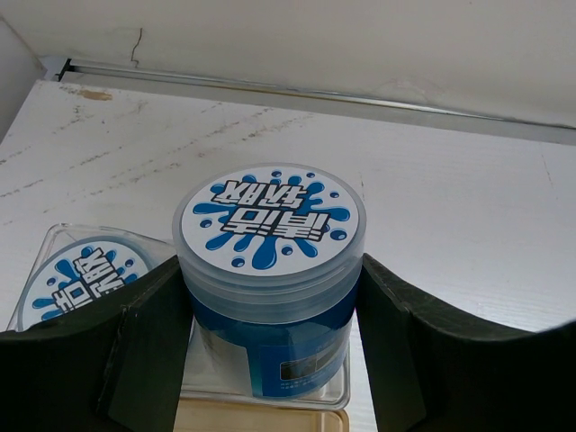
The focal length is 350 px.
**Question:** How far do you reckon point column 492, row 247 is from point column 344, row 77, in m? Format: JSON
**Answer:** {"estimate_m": 0.179}

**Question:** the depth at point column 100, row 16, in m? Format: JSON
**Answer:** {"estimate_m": 0.283}

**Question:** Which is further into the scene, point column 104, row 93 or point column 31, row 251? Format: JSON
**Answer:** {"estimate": "point column 104, row 93"}

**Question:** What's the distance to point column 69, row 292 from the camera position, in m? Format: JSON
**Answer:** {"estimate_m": 0.160}

